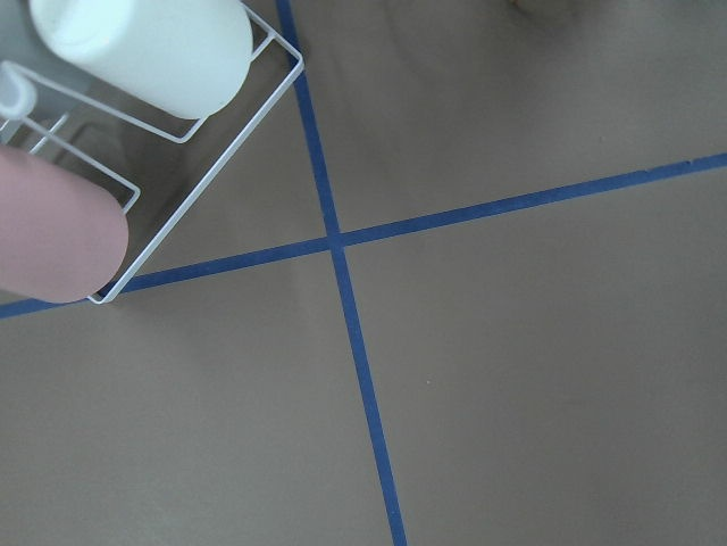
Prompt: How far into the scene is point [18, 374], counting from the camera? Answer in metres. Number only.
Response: 0.385

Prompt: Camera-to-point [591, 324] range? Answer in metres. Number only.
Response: 0.391

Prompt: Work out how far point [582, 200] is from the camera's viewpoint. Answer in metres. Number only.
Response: 0.387

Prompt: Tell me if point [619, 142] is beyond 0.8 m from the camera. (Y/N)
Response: N

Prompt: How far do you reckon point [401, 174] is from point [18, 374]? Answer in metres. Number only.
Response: 0.315

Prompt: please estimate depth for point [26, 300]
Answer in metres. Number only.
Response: 0.383

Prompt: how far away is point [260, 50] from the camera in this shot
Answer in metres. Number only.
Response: 0.374

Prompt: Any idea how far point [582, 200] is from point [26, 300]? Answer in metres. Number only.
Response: 0.411

